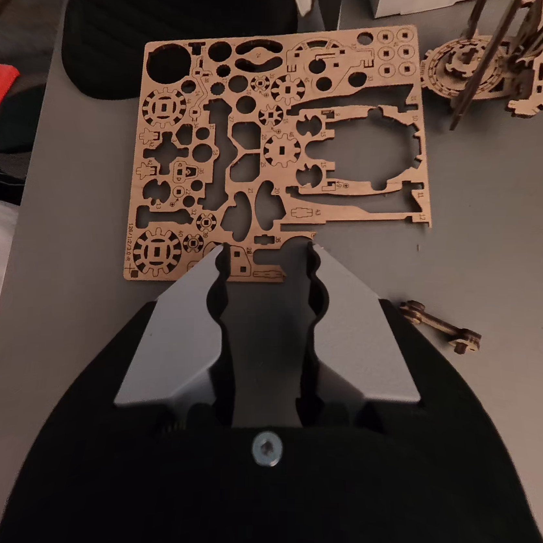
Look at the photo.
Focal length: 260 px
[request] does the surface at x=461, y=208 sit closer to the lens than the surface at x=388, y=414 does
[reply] No.
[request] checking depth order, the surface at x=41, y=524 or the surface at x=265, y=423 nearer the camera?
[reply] surface at x=41, y=524
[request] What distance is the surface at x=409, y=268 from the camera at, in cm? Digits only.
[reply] 14.8
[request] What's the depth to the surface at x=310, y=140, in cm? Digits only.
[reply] 16.3
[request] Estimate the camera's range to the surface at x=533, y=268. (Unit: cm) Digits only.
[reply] 14.1
